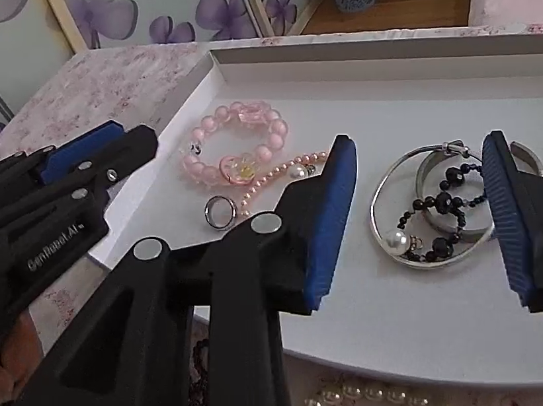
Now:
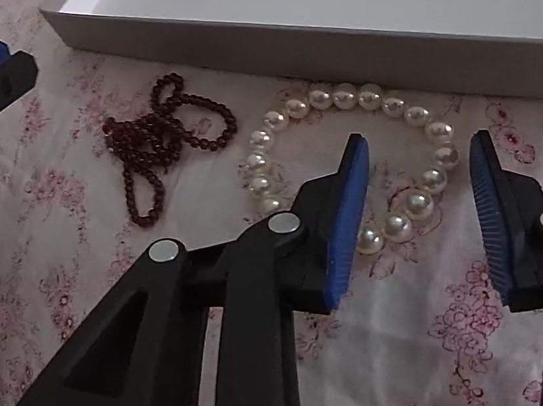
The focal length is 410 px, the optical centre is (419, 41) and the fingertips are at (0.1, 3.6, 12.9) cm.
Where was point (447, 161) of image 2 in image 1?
out of view
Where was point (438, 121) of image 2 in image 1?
out of view
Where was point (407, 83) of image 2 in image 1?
[431, 385]
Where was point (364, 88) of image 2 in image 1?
[392, 387]
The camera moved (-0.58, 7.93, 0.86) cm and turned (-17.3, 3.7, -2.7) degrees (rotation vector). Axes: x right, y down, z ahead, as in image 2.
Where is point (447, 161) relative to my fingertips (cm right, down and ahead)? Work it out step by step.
Match in image 1: out of view, so can't triangulate
Estimated depth ≈ 12.7 cm
Right of the camera = (x − centre x) × depth / focal length = (447 − 419) × 12.7 / 410 = 0.9 cm
Down from the camera = (y − centre y) × depth / focal length = (161 − 41) × 12.7 / 410 = 3.7 cm
From the fingertips = (right, down, depth) − fingertips = (0.9, 3.7, 12.7) − (0.1, 3.6, 12.9) = (0.8, 0.1, -0.2) cm
If I closed now, would that point be between the fingertips? yes
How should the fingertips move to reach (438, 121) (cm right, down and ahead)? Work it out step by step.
Match in image 1: out of view, so can't triangulate
Estimated depth ≈ 13.7 cm
Right of the camera = (x − centre x) × depth / focal length = (438 − 419) × 13.7 / 410 = 0.6 cm
Down from the camera = (y − centre y) × depth / focal length = (121 − 41) × 13.7 / 410 = 2.7 cm
From the fingertips = (right, down, depth) − fingertips = (0.6, 2.7, 13.7) − (0.1, 3.6, 12.9) = (0.5, -0.9, 0.8) cm
If I closed now, would that point be between the fingertips? maybe
